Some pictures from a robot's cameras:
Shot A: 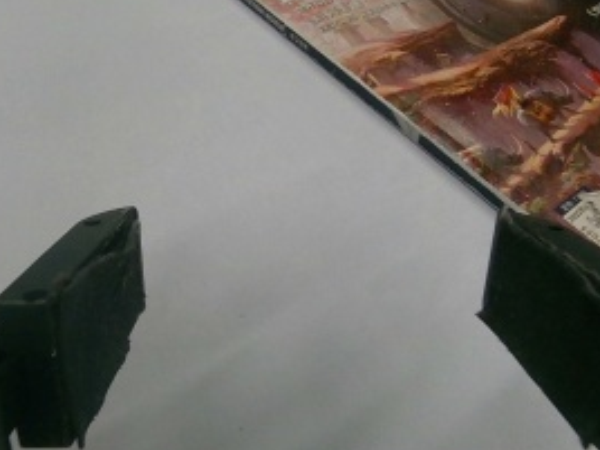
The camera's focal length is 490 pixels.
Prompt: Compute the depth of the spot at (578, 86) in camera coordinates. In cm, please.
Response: 20.9 cm.

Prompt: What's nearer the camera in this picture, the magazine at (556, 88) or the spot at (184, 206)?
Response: The spot at (184, 206).

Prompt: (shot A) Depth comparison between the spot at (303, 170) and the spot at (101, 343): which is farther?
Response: The spot at (303, 170).

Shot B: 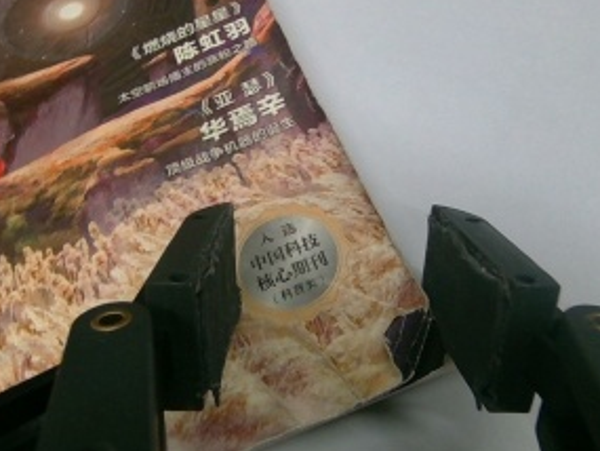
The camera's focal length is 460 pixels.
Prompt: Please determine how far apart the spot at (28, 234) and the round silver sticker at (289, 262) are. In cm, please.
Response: 7.1 cm.

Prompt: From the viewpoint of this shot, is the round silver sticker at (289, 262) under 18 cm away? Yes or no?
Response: Yes.

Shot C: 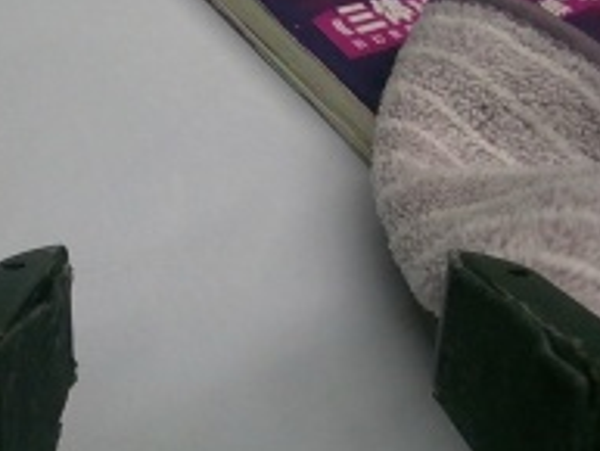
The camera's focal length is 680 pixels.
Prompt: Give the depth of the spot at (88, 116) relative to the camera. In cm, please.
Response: 20.6 cm.

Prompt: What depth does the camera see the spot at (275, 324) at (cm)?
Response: 16.9 cm.

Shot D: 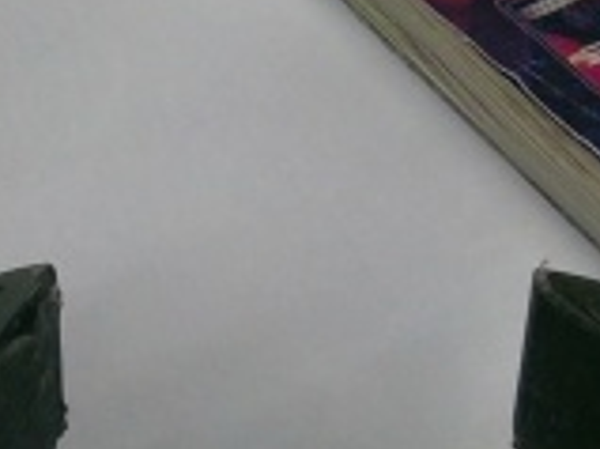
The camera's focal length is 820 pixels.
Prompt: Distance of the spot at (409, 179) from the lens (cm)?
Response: 16.7 cm.

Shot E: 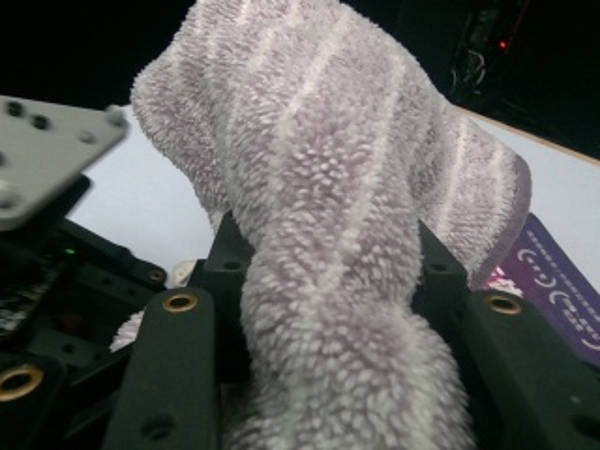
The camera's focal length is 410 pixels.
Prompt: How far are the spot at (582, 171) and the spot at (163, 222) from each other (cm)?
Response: 37.6 cm.

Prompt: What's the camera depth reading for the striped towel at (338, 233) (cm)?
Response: 7.0 cm.

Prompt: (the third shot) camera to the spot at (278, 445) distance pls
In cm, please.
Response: 14.7 cm.

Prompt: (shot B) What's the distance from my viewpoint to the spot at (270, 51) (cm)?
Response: 14.5 cm.

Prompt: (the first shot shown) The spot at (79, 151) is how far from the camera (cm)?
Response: 16.1 cm.

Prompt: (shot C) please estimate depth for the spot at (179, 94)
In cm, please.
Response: 22.3 cm.

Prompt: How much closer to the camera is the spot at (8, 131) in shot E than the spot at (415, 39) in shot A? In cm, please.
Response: 11.1 cm.

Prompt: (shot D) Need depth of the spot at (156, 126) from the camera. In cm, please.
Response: 16.2 cm.

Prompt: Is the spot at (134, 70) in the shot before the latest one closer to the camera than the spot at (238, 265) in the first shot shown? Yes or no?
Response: No.

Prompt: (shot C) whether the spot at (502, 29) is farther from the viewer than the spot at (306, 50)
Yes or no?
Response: No.

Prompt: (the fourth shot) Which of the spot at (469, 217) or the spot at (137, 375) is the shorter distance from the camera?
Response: The spot at (137, 375).

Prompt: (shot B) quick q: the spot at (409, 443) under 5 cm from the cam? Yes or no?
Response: No.

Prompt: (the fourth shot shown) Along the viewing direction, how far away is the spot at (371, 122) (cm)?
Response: 17.6 cm.

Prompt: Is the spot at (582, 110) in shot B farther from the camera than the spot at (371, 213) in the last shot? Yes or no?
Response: Yes.

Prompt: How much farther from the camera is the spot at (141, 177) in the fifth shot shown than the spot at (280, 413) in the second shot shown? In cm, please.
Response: 24.0 cm.

